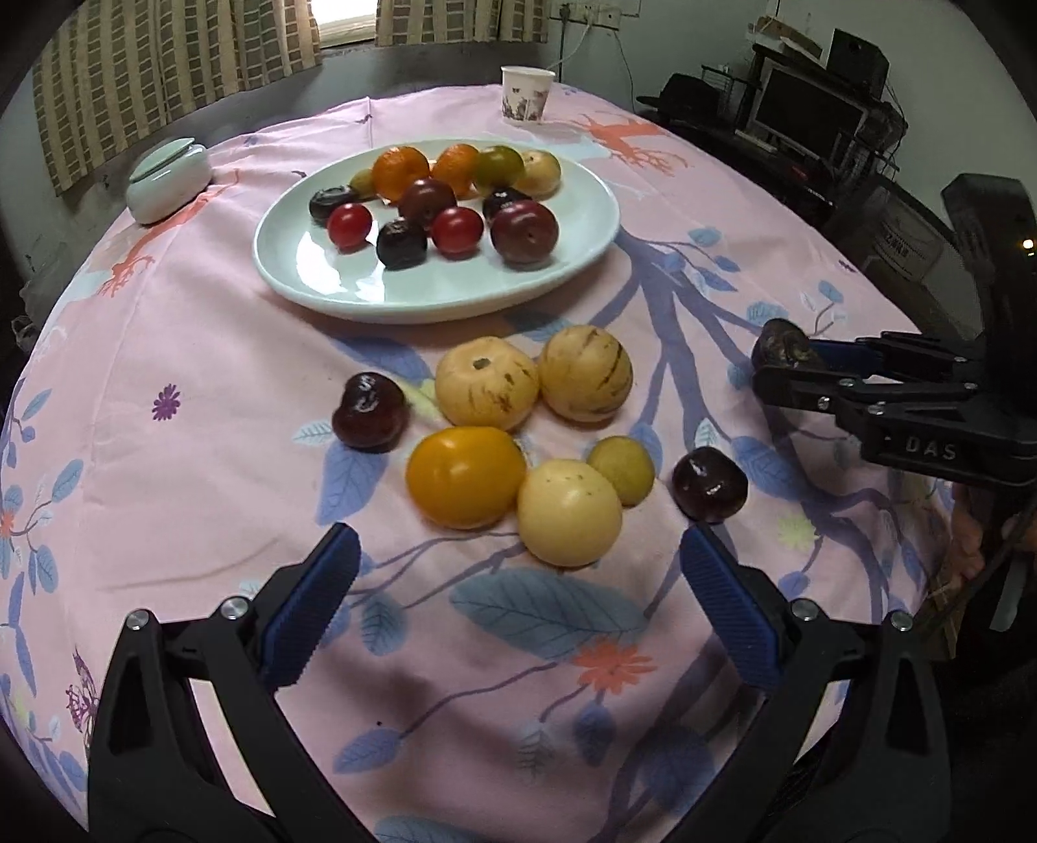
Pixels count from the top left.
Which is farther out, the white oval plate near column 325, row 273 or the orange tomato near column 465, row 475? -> The white oval plate is further away.
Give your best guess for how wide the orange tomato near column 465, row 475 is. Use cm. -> About 4.2cm.
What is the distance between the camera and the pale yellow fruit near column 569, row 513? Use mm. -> Roughly 124mm.
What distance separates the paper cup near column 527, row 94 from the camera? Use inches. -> About 15.6in from the camera.
